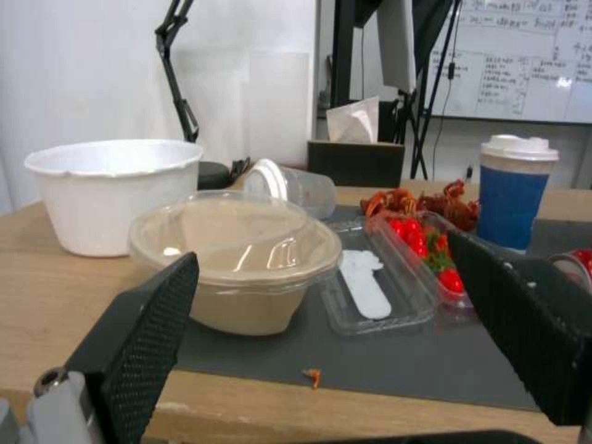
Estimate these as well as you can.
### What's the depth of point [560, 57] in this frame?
87.5 in.

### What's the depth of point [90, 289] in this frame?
13.2 in.

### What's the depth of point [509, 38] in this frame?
87.1 in.

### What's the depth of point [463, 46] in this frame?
88.4 in.

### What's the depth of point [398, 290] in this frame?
13.0 in.

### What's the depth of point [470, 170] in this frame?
105.1 in.

